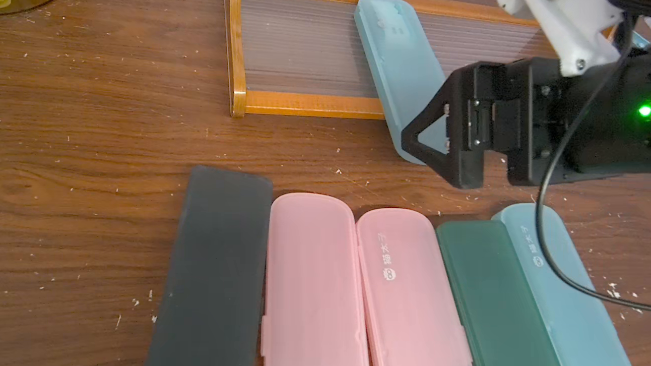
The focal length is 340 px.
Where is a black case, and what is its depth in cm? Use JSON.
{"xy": [208, 302], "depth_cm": 22.9}
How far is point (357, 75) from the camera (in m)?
0.38
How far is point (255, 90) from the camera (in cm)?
32.5
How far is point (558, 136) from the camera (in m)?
0.19
